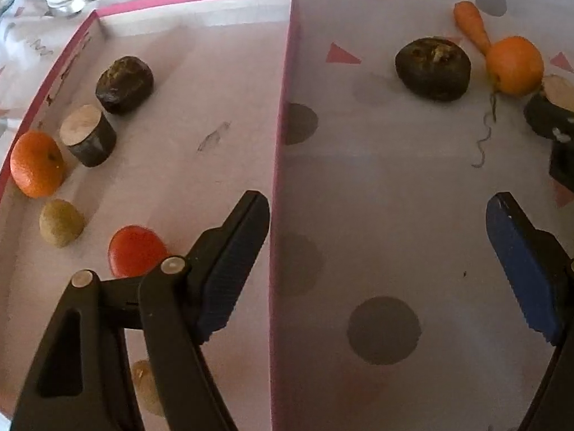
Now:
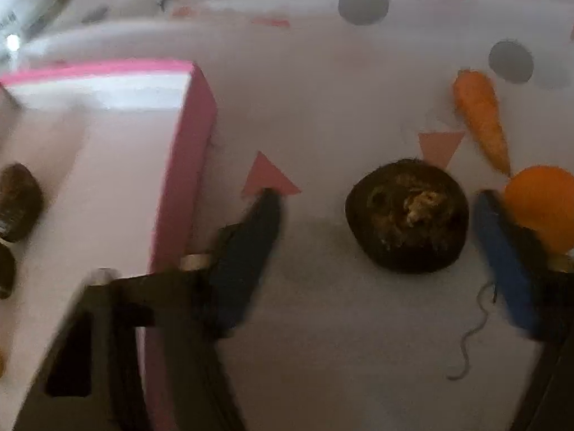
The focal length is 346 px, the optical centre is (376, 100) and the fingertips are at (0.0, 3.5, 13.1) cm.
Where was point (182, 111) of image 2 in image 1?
[290, 13]
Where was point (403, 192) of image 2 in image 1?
[430, 47]
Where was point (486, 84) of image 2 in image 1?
[474, 8]
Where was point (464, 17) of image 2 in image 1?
out of view
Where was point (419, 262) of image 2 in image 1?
[444, 91]
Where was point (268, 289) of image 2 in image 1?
[348, 110]
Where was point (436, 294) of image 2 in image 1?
[457, 114]
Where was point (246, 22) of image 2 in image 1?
out of view
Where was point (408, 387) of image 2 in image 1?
[447, 168]
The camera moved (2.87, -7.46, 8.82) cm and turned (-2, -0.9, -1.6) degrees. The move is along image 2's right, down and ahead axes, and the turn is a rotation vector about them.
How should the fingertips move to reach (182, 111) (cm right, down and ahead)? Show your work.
Same point in image 1: (290, 13)
Lens distortion: too large to triangulate
Depth by eye ≈ 12.2 cm
Right of the camera ≈ -7.7 cm
Down from the camera ≈ 0.4 cm
From the fingertips = (right, down, depth) − fingertips = (-7.7, 0.4, 12.2) − (0.0, 3.5, 13.1) = (-7.7, -3.1, -0.9) cm
Between the fingers? no
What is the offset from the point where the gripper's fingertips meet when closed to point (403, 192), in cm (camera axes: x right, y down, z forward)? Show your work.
Same point in image 1: (430, 47)
Lens distortion: small
Without the rotation = (430, 47) rotated by (2, 0.9, 1.6) degrees = (438, 36)
Parallax in y = 36 − 192 = -156 px
Pixels from centre = 36 − 100 = -64 px
Depth = (focal length × move down − pixels from centre × move ahead) ÷ parallax = (346 × (-7.46) − (-64) × 8.82) ÷ (-156) = (-2581.16 − (-564.48)) ÷ (-156) = -2016.68 ÷ (-156) = 12.9 cm
Right of the camera = (x − centre x) × depth ÷ focal length = (403 − 376) × 12.9 ÷ 346 = 1.0 cm
Down from the camera = (y − centre y) × depth ÷ focal length = (192 − 100) × 12.9 ÷ 346 = 3.4 cm
From the fingertips = (right, down, depth) − fingertips = (1.0, 3.4, 12.9) − (0.0, 3.5, 13.1) = (1.0, -0.1, -0.2) cm
Between the fingers? yes
